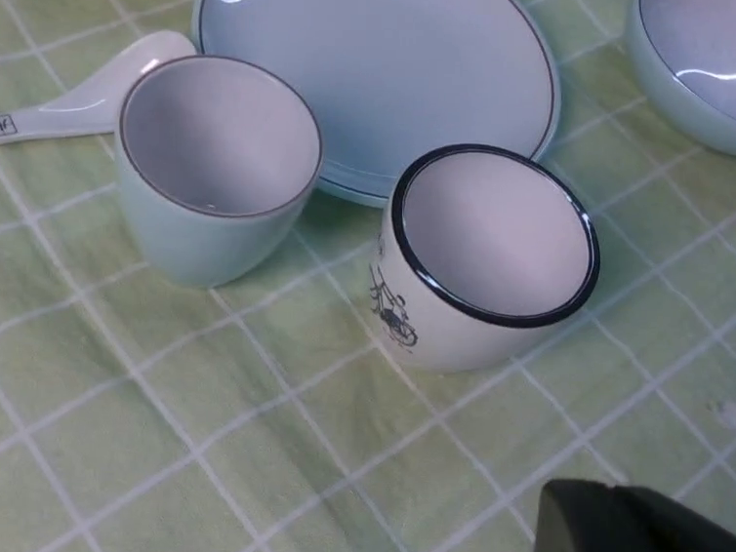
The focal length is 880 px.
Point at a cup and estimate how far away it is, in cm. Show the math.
Position in the image: (487, 260)
Endpoints: (458, 370), (514, 153)
Span in pixels = sqrt((514 - 458)^2 + (370 - 153)^2) = 224 px
True span: about 8.4 cm
Distance from the camera = focal length * true span / span in pixels = 880 * 8.4 / 224 = 33.0 cm
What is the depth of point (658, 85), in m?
0.444
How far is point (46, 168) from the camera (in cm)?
37.3
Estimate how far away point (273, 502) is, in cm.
32.4
